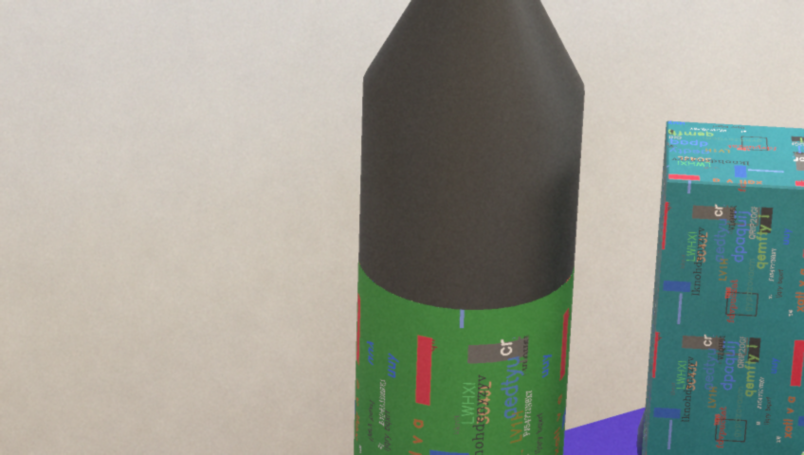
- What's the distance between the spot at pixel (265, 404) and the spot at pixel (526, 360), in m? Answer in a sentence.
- The distance is about 0.44 meters.
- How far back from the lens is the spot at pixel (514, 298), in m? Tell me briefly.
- About 1.24 meters from the camera.
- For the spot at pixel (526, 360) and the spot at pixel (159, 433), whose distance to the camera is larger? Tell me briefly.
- Probably the spot at pixel (159, 433).
